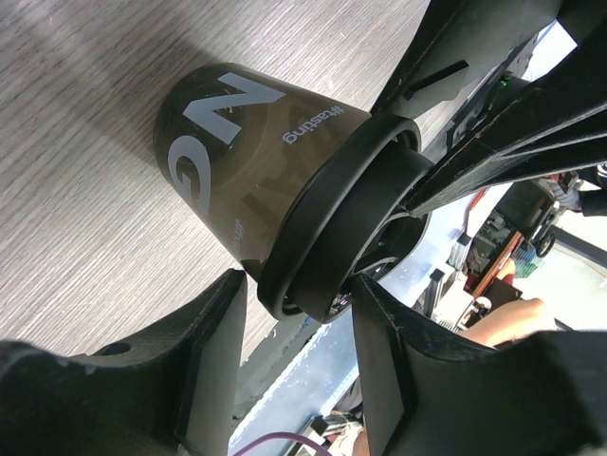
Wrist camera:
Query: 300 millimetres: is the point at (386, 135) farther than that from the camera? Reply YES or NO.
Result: NO
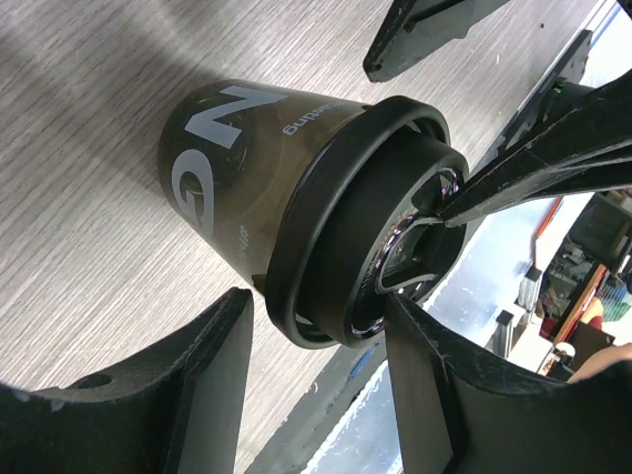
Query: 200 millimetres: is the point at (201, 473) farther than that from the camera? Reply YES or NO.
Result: NO
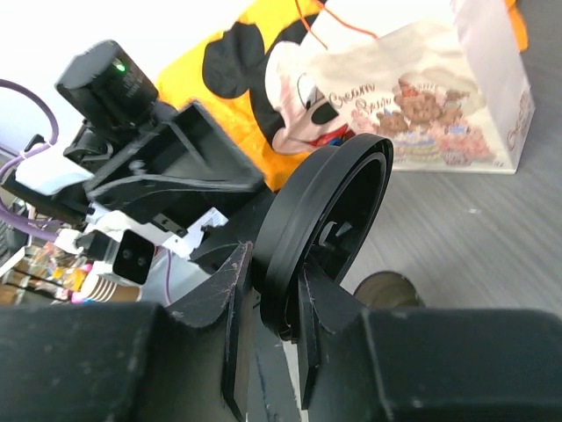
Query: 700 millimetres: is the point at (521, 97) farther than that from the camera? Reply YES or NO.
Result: NO
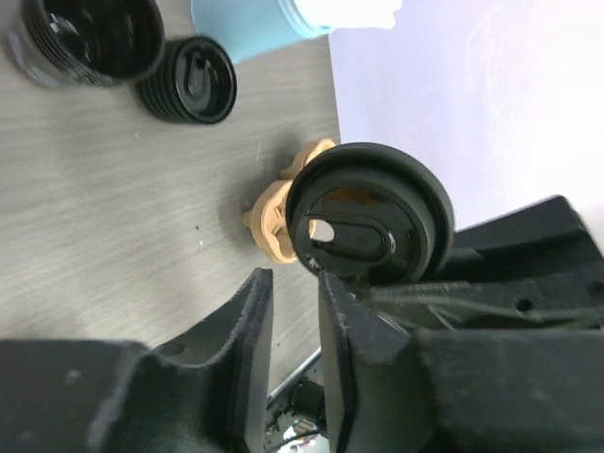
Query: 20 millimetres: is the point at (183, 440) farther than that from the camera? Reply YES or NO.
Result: YES
